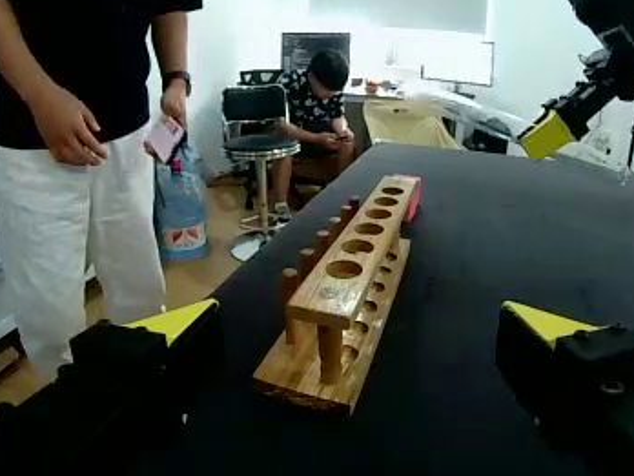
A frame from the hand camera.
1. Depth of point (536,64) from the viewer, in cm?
217.2
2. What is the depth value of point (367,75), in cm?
267.8
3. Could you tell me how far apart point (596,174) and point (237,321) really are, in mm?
851
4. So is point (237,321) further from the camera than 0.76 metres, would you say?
nope
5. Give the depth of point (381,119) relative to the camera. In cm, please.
209.6
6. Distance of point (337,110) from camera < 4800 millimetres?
yep
